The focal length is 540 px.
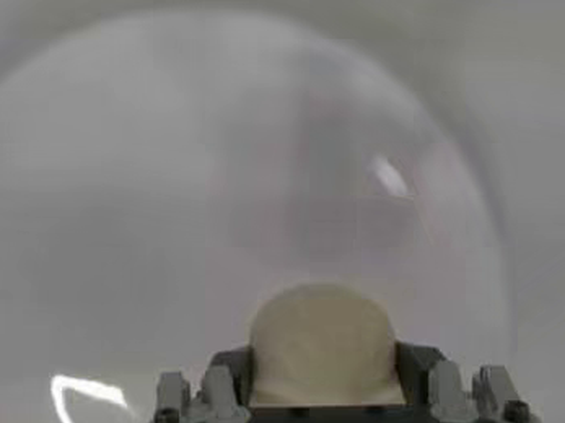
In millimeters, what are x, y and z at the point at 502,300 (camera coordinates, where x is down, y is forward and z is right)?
(52, 307, 129)

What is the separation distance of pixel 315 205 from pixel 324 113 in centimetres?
5.4

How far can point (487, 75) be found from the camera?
13.15 inches

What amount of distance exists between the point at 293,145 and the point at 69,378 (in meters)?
0.176

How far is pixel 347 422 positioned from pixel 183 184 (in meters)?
0.186

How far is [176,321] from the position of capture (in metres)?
0.298

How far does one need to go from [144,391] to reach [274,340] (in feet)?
0.348

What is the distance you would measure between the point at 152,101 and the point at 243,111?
0.050 metres

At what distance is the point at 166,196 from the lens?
30.4 cm

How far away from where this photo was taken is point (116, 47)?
299mm

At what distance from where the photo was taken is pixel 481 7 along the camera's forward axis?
0.339 metres

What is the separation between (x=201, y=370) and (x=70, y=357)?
6.9cm

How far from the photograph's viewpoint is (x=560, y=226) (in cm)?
32.6

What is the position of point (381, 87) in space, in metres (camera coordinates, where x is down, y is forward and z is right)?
(-0.071, 0.310, 0.057)

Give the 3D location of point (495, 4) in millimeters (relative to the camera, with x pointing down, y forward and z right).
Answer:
(-131, 340, 135)

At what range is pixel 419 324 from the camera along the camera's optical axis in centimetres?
30.7

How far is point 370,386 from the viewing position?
8.54 inches

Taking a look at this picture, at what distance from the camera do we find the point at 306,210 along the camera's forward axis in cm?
31.1
